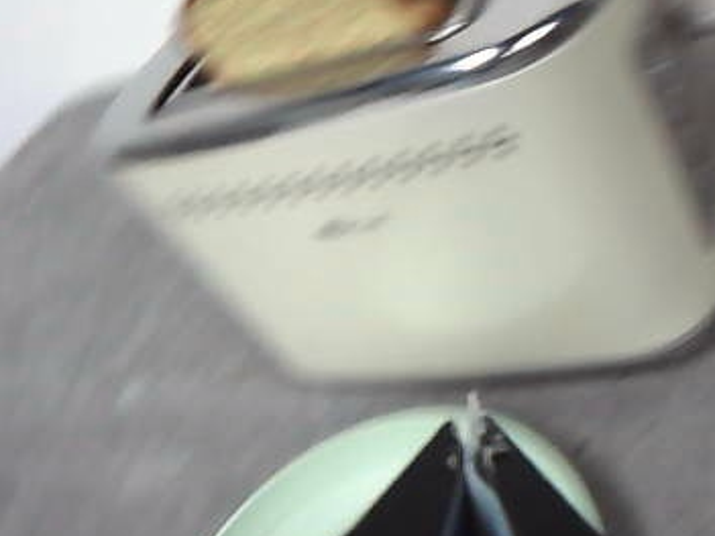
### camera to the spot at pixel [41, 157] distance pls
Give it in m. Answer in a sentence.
Relative to the camera, the spot at pixel [41, 157] sits at a depth of 1.029 meters.

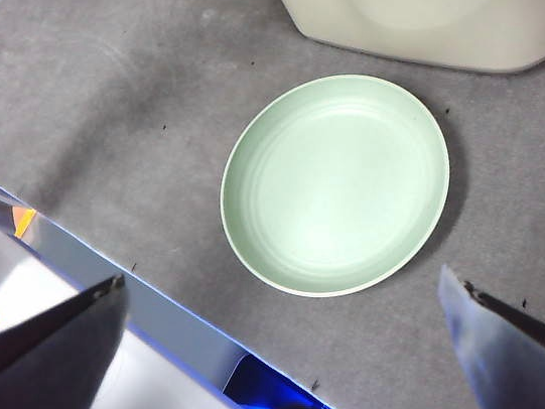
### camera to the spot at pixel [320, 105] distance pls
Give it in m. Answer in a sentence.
Relative to the camera, the spot at pixel [320, 105] sits at a depth of 0.423 meters.

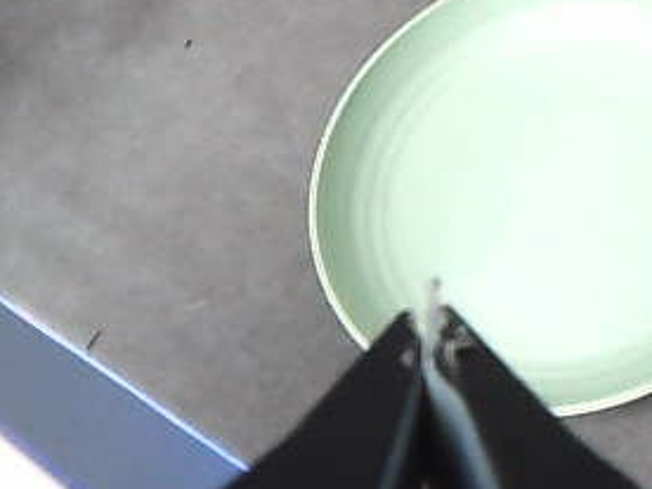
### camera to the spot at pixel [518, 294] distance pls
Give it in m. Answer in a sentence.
Relative to the camera, the spot at pixel [518, 294] sits at a depth of 0.416 meters.

